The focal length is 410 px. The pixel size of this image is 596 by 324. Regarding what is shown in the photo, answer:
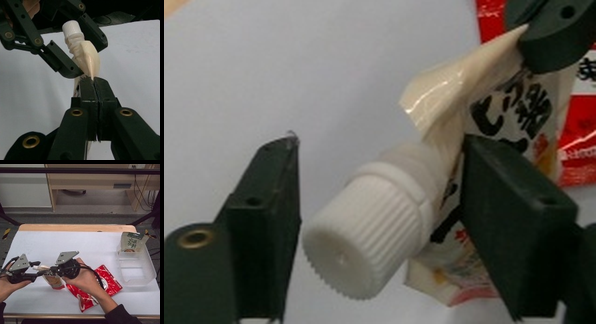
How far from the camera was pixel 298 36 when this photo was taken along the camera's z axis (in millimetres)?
352

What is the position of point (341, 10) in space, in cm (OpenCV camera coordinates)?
(-3.6, -14.2, 37.0)

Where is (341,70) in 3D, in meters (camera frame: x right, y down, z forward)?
(-0.032, -0.075, 0.323)

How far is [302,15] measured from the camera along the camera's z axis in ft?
1.214

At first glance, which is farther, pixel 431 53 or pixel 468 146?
pixel 431 53

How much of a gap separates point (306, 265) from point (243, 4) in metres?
0.285

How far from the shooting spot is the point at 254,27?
1.201 ft

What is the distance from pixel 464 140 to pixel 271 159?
4.6cm

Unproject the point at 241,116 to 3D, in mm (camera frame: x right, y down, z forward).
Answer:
(-108, -35, 302)

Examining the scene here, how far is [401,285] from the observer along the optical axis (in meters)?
0.223

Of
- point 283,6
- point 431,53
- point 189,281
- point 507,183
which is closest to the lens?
point 189,281

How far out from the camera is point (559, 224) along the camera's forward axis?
0.072 metres

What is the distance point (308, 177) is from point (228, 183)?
2.20 inches

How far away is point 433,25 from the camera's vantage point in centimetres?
34.6

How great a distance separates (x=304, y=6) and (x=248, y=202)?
34.5 cm

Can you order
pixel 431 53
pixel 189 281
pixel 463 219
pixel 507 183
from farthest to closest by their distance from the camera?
pixel 431 53 → pixel 463 219 → pixel 507 183 → pixel 189 281

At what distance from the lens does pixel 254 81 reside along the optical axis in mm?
324

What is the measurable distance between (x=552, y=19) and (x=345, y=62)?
24.0cm

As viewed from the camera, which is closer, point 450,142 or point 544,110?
point 450,142

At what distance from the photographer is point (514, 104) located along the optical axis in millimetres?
132

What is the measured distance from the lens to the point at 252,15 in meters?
0.377

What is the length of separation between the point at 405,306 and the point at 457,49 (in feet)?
0.670

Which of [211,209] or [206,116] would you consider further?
[206,116]
